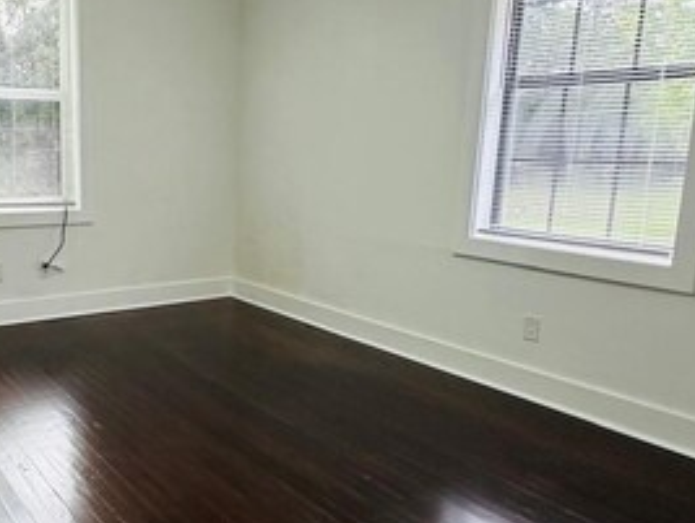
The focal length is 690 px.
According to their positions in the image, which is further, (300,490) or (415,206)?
(415,206)

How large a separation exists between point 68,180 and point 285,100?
1588 mm

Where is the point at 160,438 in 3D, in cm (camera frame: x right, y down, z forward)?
(-80, 74, 278)

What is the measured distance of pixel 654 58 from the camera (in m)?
3.24

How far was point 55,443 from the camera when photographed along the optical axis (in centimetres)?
262

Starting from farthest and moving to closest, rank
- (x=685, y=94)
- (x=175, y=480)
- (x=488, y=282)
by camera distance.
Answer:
(x=488, y=282), (x=685, y=94), (x=175, y=480)

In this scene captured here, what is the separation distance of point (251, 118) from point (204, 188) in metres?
0.62

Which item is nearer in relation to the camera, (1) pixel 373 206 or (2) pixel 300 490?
(2) pixel 300 490

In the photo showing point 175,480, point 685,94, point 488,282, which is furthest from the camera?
point 488,282

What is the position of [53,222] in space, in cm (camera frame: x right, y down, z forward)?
(-195, -26, 425)

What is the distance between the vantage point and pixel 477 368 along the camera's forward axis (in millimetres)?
3882

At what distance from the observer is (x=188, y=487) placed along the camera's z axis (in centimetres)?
242

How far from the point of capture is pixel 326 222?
15.1ft

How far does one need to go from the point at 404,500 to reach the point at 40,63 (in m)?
3.43

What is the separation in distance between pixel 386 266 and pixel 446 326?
0.52 metres

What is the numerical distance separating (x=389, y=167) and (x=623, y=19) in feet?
4.50

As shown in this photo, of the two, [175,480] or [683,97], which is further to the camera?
[683,97]

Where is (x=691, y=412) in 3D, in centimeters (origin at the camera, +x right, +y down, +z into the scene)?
(133, 62, 319)

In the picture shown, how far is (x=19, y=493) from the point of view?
2.23 metres

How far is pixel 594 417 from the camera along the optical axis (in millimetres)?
3455

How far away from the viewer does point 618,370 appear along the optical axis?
11.1ft

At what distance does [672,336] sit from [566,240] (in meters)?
0.62

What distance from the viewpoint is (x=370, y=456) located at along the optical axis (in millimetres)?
2859
